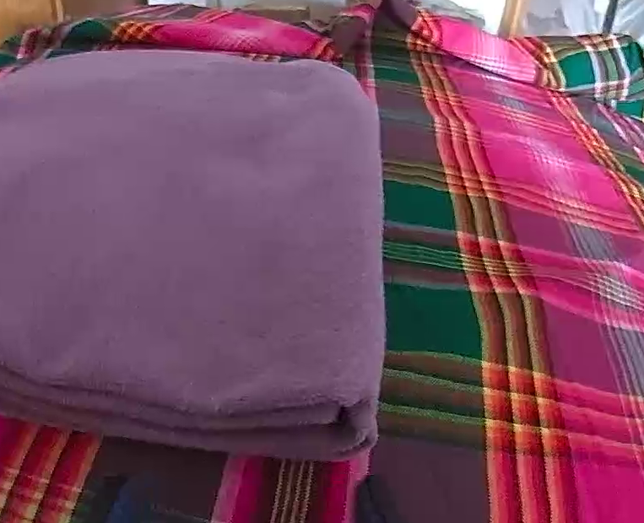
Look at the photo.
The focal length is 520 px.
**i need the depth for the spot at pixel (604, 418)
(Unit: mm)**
I'd estimate 158 mm.

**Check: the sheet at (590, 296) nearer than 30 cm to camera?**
yes

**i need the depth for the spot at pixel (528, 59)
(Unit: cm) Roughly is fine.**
Estimated at 43 cm.

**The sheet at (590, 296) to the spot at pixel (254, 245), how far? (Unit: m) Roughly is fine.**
Looks like 0.15 m.

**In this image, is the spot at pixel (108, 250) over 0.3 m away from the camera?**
no

